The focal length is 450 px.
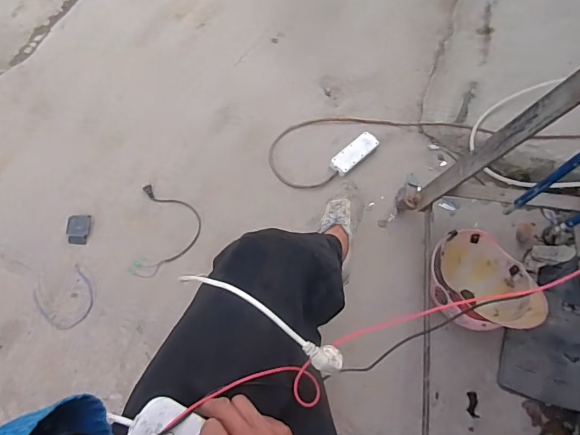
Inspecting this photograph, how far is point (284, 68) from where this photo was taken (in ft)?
5.16

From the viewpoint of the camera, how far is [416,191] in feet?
4.20

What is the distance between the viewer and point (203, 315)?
568mm

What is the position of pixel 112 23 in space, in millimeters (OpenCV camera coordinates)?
(-648, -709, 1598)

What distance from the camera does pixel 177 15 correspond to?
161.7 cm

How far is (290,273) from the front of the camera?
1.909 ft

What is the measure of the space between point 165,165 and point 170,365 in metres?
0.90

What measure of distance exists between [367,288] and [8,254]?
101.6cm

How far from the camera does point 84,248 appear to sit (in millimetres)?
1217

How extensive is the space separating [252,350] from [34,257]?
3.083 feet

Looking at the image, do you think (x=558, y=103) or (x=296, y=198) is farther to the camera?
(x=296, y=198)

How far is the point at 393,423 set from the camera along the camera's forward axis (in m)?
1.14

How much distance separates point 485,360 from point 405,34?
114.8 cm

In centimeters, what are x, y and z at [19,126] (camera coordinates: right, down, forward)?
(-84.7, -28.4, 134.8)

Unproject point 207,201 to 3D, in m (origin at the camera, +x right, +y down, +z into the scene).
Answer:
(-0.244, -0.047, 1.312)

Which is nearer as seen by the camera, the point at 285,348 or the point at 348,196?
the point at 285,348

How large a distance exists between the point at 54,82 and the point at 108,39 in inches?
9.95

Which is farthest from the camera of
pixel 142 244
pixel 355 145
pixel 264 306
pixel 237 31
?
pixel 237 31

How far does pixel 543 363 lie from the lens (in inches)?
48.41

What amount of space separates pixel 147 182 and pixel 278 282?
0.87 m

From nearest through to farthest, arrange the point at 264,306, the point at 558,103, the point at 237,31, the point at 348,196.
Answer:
1. the point at 264,306
2. the point at 558,103
3. the point at 348,196
4. the point at 237,31

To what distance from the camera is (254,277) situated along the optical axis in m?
0.57

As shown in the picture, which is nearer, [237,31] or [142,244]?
[142,244]
